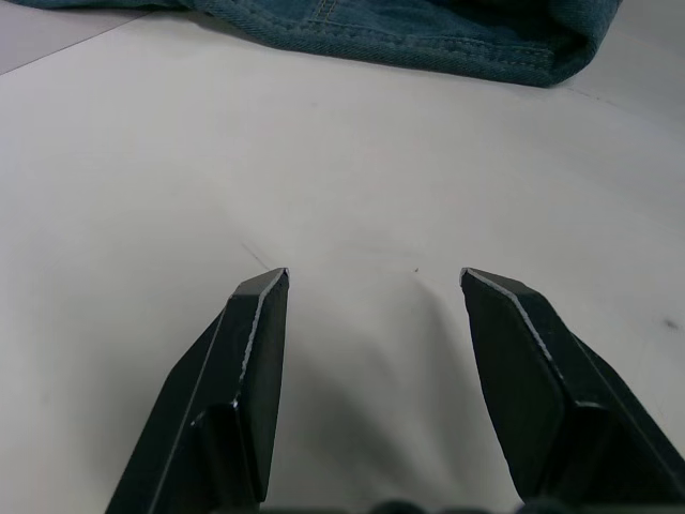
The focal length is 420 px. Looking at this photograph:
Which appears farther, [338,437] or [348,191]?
[348,191]

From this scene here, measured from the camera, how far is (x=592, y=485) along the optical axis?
0.198 feet

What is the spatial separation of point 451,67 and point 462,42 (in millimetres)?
13

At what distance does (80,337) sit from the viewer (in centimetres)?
11.4

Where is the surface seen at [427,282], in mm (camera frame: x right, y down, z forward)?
(26, 8, 127)

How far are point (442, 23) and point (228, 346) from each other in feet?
0.645

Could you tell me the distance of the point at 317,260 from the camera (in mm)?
132

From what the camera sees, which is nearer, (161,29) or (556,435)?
(556,435)

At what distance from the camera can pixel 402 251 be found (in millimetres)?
134

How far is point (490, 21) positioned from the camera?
20.2 centimetres

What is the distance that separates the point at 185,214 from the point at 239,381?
0.313ft

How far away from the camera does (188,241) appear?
0.135m

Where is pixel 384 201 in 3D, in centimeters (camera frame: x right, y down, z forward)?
(1.5, -1.9, 14.6)

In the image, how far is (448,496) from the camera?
3.66 inches

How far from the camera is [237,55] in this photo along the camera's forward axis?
0.660ft

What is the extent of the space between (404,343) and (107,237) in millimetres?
100

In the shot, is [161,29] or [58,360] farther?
[161,29]

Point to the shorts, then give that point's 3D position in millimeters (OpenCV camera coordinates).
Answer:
[428, 33], at (42, -104, 195)
